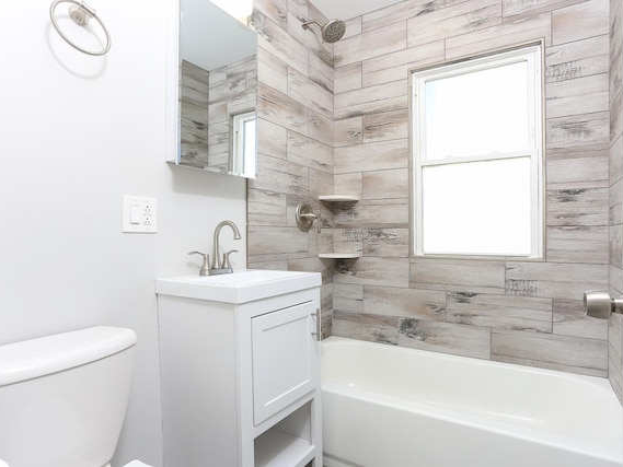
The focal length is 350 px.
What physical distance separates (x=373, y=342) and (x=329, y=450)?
82 cm

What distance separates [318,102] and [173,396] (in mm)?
1907

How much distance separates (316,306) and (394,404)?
55cm

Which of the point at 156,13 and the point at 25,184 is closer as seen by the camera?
the point at 25,184

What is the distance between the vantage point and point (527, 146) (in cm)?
194

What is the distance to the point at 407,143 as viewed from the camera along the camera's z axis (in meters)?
2.26

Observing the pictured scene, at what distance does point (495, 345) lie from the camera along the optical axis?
1980mm

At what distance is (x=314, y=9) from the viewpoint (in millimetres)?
2346

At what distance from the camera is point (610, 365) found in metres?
1.66

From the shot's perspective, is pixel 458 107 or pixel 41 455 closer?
pixel 41 455

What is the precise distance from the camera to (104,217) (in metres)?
1.21

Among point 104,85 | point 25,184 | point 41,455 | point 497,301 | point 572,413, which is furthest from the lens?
point 497,301

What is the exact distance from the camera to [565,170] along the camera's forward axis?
1.79 meters

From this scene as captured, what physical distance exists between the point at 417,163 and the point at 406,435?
5.06 feet

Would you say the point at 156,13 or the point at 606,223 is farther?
the point at 606,223

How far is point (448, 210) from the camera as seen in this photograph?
7.24 feet

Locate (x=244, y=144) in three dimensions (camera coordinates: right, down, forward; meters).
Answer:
(-0.32, -0.43, 1.73)

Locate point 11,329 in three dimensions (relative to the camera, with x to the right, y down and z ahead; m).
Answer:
(-0.82, 0.27, 1.00)

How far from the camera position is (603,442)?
1.20 meters

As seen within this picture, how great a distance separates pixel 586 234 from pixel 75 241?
7.27 ft

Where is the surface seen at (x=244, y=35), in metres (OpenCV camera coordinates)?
(-0.32, -0.96, 1.72)

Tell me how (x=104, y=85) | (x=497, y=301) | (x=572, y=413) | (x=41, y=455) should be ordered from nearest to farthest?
(x=41, y=455) → (x=104, y=85) → (x=572, y=413) → (x=497, y=301)

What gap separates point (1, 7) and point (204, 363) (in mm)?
1190
